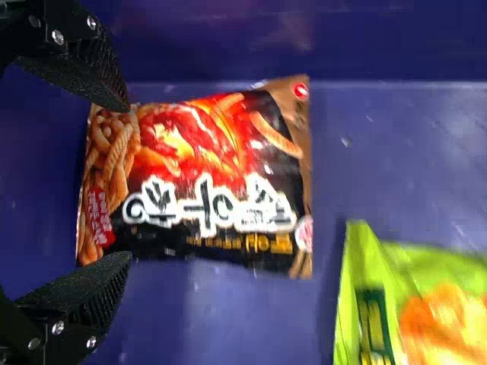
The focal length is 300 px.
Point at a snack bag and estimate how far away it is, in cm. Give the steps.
Position in the image: (202, 178)
Endpoints: (84, 176), (310, 176)
Size in the image = 310 - 84 = 226 px
Physical size ≈ 19.3 cm
Depth = focal length × physical size / size in the image = 300 × 19.3 / 226 = 25.6 cm
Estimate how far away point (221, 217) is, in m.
0.24
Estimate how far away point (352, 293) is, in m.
0.22
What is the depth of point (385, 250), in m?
0.23
